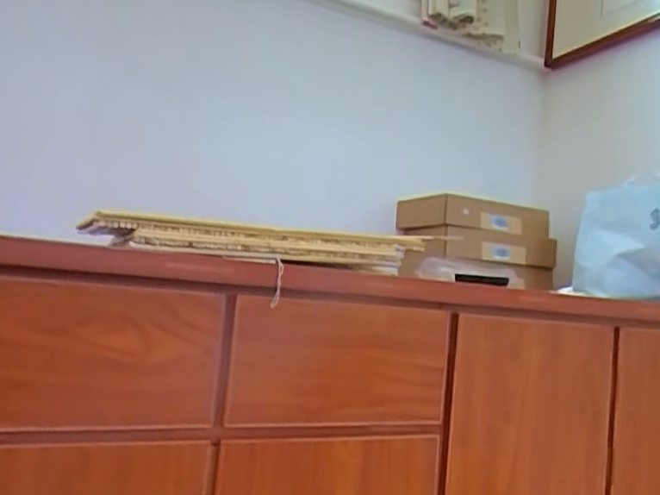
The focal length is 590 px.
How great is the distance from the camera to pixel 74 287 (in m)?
0.742

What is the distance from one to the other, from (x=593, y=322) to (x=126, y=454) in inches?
32.75

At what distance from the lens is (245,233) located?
846 millimetres

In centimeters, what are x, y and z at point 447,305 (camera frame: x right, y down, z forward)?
(19.7, 9.7, 98.1)

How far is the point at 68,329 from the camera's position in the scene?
74.4 cm

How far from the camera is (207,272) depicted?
0.807 m

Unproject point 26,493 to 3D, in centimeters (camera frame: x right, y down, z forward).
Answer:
(-37.0, 30.0, 71.4)

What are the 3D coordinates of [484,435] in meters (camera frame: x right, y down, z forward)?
(0.266, 0.323, 1.010)

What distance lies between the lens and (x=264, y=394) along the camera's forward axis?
86.6 cm

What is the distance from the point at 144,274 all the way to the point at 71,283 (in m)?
0.088

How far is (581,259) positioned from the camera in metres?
1.311

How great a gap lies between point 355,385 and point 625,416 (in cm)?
66.6

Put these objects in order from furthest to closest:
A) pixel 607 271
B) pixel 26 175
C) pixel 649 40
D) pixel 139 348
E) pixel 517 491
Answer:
pixel 26 175
pixel 649 40
pixel 607 271
pixel 517 491
pixel 139 348

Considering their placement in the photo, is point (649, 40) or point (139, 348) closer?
point (139, 348)

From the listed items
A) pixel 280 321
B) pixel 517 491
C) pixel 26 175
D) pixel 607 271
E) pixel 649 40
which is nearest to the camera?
pixel 280 321

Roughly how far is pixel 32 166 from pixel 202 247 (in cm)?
130.3

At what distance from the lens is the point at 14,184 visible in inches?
73.34

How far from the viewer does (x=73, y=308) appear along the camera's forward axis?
0.745 meters

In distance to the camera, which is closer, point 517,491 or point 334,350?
point 334,350

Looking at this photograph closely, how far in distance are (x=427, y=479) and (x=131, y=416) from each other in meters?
0.491

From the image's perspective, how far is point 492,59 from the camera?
1.497 metres

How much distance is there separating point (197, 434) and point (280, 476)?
14.6cm

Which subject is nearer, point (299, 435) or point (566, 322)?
point (299, 435)
